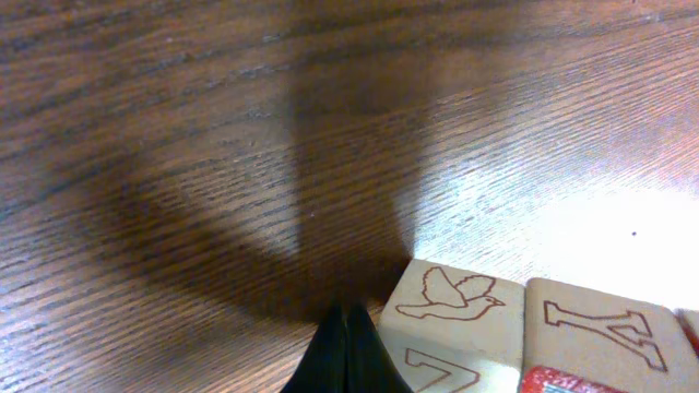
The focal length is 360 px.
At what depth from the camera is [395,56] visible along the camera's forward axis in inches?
3.14

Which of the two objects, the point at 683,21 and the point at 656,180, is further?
the point at 656,180

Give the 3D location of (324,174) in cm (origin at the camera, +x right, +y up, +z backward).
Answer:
(-0.6, 0.5, -8.1)

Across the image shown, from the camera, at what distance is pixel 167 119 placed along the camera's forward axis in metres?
0.061

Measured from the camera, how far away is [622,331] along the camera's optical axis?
7.7cm

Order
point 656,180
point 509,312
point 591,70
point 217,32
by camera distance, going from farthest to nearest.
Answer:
1. point 656,180
2. point 591,70
3. point 509,312
4. point 217,32

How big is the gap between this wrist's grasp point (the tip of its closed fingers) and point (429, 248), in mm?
33

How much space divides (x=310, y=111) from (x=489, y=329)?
0.203ft

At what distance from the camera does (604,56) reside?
120 mm

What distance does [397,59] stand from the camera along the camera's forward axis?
8.0 centimetres

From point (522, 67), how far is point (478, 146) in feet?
0.085

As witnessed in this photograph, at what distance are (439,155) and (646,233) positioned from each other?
0.177 metres

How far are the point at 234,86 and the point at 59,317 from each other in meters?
0.052

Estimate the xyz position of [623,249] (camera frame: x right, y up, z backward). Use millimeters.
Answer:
(146, -28, -188)

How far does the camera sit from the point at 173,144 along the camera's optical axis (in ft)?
0.207

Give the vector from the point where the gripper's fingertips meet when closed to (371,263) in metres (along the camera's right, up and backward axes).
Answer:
(0.007, 0.016, -0.002)

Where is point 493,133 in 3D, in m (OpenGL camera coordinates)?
(0.042, 0.019, -0.105)

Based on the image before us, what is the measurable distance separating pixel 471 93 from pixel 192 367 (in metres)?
0.097

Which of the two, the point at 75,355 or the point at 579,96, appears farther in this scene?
the point at 579,96

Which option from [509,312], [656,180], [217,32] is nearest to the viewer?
[217,32]

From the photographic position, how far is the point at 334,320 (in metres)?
0.083

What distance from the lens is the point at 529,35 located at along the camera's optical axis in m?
0.099

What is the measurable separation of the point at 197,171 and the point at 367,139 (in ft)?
0.124

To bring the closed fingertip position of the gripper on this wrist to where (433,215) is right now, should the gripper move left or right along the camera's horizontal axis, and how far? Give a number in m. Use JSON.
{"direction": "right", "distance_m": 0.025}

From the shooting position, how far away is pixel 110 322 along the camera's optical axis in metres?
0.068

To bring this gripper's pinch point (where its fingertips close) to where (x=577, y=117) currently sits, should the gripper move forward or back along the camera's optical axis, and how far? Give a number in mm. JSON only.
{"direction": "forward", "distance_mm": 29}

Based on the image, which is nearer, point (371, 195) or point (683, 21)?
point (371, 195)
